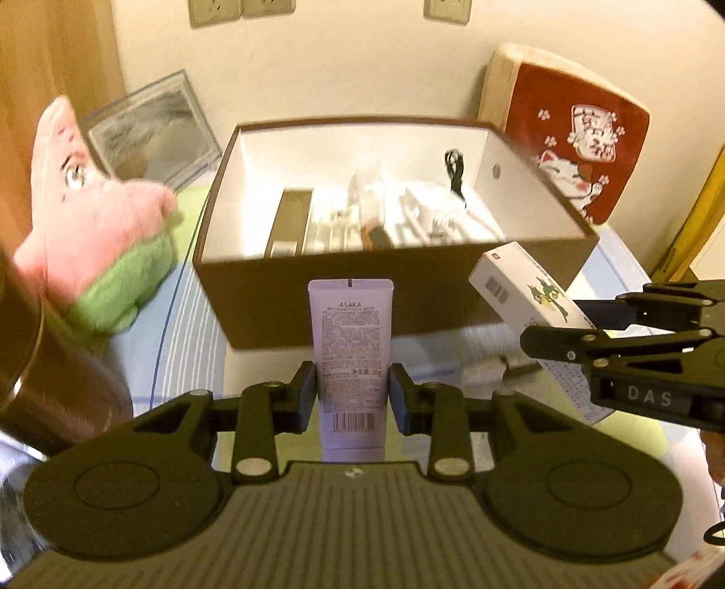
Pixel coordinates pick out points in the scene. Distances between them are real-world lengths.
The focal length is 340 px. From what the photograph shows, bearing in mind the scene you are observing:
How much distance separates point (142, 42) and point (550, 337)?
65.4 cm

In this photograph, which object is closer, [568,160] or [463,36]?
[568,160]

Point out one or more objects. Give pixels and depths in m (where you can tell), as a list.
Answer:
- open brown storage box (399, 312)
- lilac ASAKA cosmetic tube (351, 344): 0.153 m

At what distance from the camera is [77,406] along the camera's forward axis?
0.561ft

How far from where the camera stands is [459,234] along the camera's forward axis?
376mm

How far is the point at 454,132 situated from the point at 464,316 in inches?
10.20

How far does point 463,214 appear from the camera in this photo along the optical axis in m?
0.377

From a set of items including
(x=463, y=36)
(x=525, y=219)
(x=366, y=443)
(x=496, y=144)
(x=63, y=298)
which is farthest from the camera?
(x=463, y=36)

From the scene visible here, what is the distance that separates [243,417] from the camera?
81mm

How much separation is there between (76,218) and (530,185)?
0.473m

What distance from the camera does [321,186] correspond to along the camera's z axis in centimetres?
44.9

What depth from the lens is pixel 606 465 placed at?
0.160 ft

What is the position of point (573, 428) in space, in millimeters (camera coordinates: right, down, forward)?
(55, 35, 65)

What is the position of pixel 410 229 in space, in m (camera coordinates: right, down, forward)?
(0.071, -0.072, 0.411)

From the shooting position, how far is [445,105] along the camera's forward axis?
558mm

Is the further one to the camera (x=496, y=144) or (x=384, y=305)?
(x=496, y=144)

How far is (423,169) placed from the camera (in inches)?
17.66

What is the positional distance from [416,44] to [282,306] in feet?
1.658
